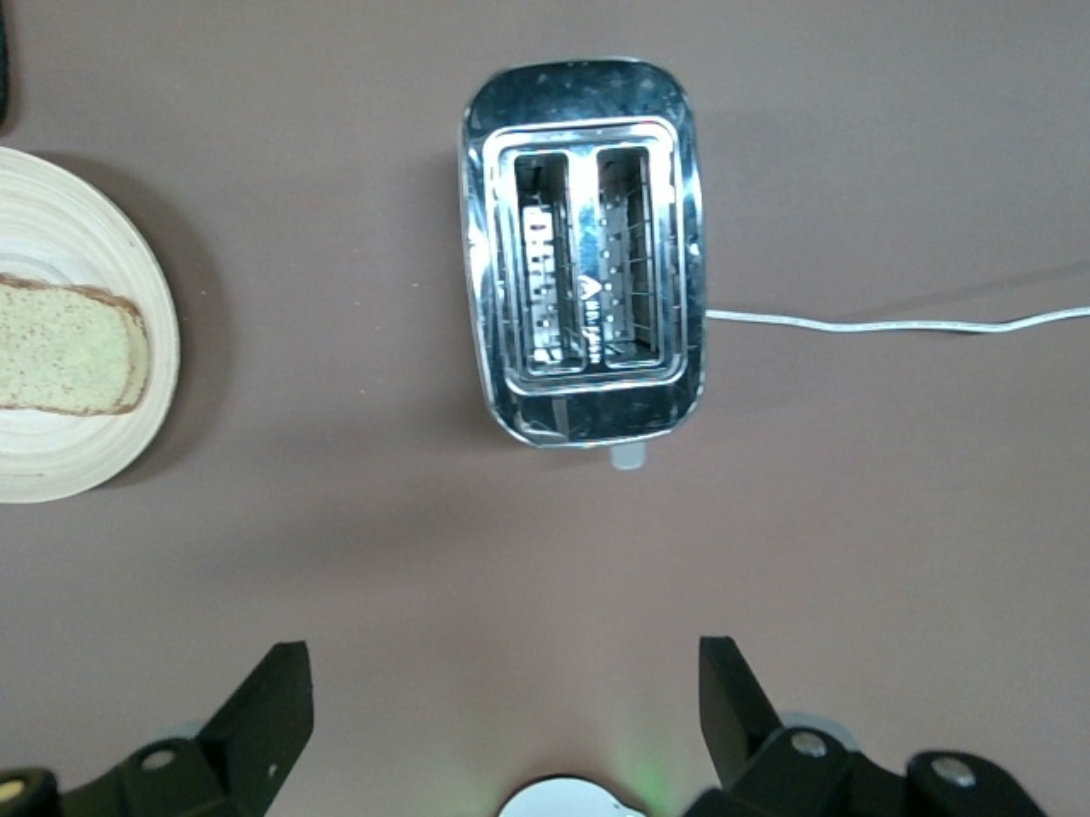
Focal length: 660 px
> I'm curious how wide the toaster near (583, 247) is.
15.5 cm, roughly.
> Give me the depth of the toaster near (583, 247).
About 42.9 cm.
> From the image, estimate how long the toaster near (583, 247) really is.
Roughly 24.5 cm.
